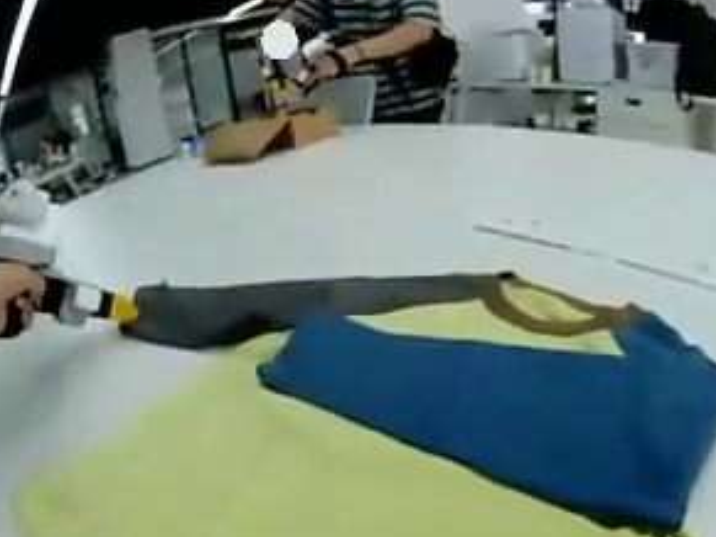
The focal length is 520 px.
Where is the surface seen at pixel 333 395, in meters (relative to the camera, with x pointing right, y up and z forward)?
(-0.017, -0.082, 0.333)

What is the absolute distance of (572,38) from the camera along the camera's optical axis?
2.28 metres

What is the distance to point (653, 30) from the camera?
2.02 metres

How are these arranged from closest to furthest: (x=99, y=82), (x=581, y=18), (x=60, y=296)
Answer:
(x=60, y=296) → (x=581, y=18) → (x=99, y=82)

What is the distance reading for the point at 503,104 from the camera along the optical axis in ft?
9.18

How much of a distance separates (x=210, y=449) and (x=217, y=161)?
123.5cm

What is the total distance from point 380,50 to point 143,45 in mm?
4972

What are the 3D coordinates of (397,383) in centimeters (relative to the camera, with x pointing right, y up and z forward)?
(2.5, -7.4, 33.0)

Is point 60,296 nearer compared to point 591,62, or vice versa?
point 60,296

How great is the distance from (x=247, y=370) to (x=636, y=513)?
0.29 meters

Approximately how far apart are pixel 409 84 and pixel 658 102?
47.79 inches

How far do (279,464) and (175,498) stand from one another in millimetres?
69

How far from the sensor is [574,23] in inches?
87.87

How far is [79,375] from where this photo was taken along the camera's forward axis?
453 millimetres

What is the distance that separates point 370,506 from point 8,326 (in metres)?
0.39

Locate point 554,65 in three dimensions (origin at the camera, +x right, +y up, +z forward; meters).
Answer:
(0.964, 1.091, 2.429)

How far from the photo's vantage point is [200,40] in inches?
210.83

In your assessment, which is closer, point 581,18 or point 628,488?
point 628,488

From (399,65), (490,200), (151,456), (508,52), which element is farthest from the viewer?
(508,52)

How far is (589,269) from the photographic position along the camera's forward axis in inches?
17.95

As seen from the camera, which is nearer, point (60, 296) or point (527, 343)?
point (527, 343)

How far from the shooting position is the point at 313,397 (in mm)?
337

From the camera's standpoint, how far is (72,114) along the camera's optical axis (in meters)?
4.95
